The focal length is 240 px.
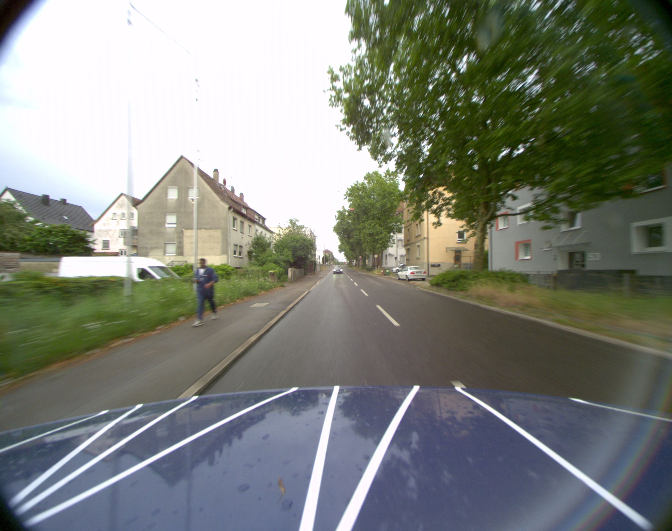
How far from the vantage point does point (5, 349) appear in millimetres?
3818

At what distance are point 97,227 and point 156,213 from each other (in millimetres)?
19616

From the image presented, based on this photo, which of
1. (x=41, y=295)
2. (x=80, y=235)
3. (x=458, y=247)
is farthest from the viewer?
(x=458, y=247)

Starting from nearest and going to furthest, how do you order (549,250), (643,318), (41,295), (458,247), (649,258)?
(643,318)
(41,295)
(649,258)
(549,250)
(458,247)

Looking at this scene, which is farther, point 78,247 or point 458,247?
point 458,247

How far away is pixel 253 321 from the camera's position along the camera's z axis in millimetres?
6918

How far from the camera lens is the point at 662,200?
10.6 meters

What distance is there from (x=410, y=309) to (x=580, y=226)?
15.8 metres

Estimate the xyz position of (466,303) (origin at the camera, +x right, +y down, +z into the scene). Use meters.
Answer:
(4.95, 1.35, 9.07)

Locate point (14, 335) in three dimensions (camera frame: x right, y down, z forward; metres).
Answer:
(-5.68, 1.19, 4.15)

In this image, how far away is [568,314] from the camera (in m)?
5.56

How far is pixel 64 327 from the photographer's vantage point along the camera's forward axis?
4866 mm

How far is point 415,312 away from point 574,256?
14382 millimetres

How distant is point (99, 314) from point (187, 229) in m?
20.9

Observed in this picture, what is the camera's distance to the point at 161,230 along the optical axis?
23258 mm

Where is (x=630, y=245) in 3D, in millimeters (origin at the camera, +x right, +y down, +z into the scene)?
(14603, -1129, 11743)

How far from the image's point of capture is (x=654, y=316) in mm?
4326

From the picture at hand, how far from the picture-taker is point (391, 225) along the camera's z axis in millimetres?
38995

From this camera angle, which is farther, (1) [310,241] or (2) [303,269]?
(2) [303,269]

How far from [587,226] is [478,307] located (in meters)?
11.8

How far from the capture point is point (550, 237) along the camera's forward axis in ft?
53.1

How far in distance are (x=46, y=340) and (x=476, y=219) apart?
14.3m
